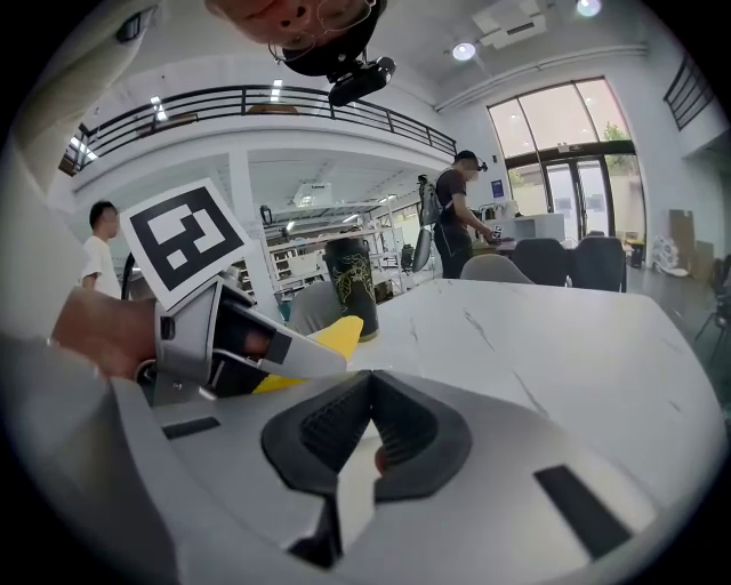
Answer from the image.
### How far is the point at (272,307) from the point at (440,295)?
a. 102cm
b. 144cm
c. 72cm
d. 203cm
d

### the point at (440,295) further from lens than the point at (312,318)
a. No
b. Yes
a

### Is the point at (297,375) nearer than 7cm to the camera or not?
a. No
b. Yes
a

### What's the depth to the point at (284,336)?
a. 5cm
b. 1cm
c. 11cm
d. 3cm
c

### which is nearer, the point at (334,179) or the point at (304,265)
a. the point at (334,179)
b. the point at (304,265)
b

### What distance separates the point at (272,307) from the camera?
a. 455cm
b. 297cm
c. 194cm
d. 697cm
c

